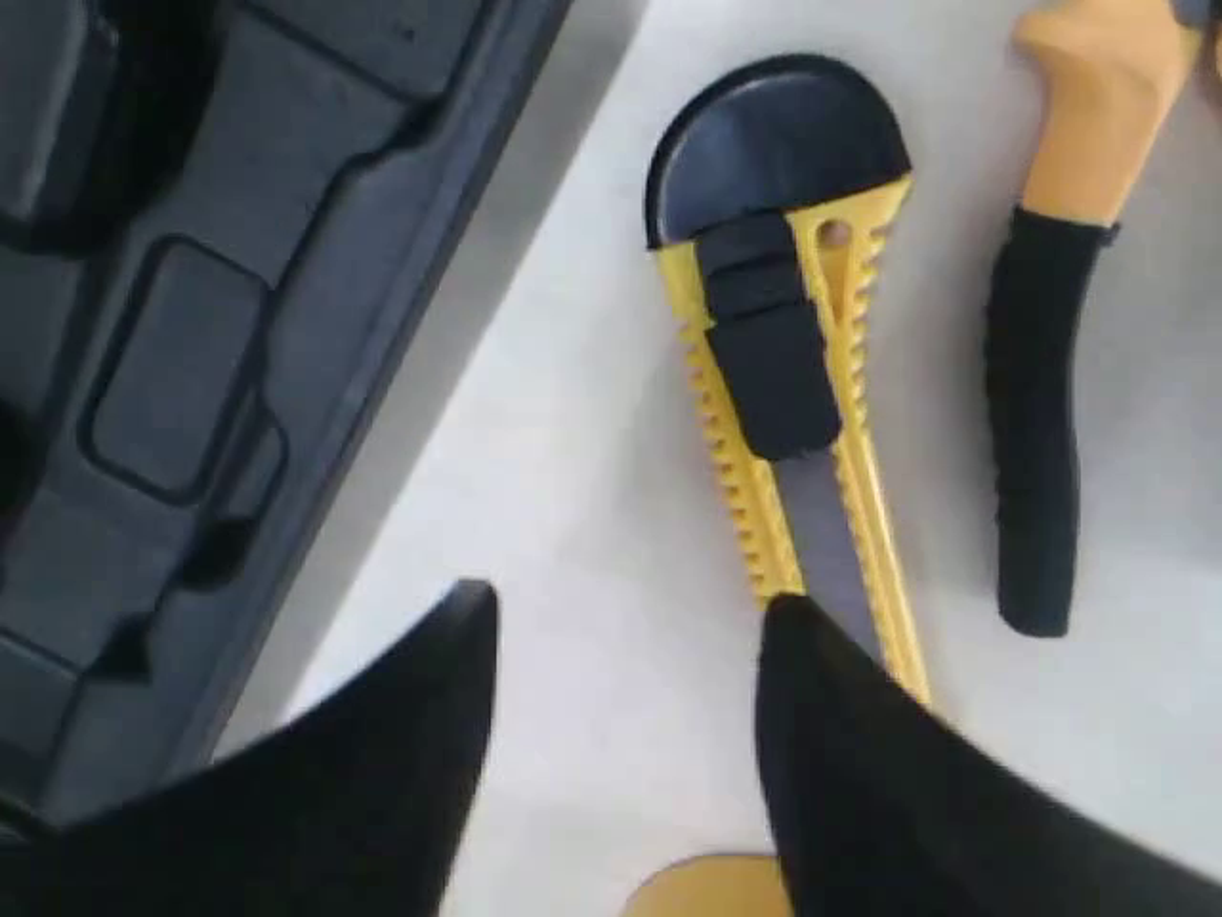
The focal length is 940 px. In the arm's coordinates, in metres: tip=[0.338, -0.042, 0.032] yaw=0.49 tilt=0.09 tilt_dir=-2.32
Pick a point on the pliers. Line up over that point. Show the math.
Pliers: pixel (1041, 383)
Where the gripper would land: (638, 523)
Error right in the image ≈ 0.057 m
Error up in the image ≈ 0.033 m
Image right, in the arm's axes = (cos(yaw), sin(yaw)) = (cos(0.49), sin(0.49)) = (0.882, 0.471)
Image up, in the arm's axes = (-sin(yaw), cos(yaw)) = (-0.471, 0.882)
Move = error right * image right + error up * image up = 0.057 * (0.882, 0.471) + 0.033 * (-0.471, 0.882) = (0.035, 0.056) m
Goal = tip + move = (0.338, -0.042) + (0.035, 0.056) = (0.373, 0.014) m
Distance to move = sqrt(0.035^2 + 0.056^2) = 0.066 m
Already lined up (within 0.02 m)? 0.066 >= 0.02, so no
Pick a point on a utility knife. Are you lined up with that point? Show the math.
Utility knife: pixel (795, 383)
Where the gripper would land: (638, 523)
Error right in the image ≈ 0.022 m
Error up in the image ≈ 0.031 m
Image right, in the arm's axes = (cos(yaw), sin(yaw)) = (cos(0.49), sin(0.49)) = (0.882, 0.471)
Image up, in the arm's axes = (-sin(yaw), cos(yaw)) = (-0.471, 0.882)
Move = error right * image right + error up * image up = 0.022 * (0.882, 0.471) + 0.031 * (-0.471, 0.882) = (0.005, 0.038) m
Goal = tip + move = (0.338, -0.042) + (0.005, 0.038) = (0.343, -0.004) m
Distance to move = sqrt(0.005^2 + 0.038^2) = 0.038 m
Lined up (within 0.02 m)? 0.038 >= 0.02, so no
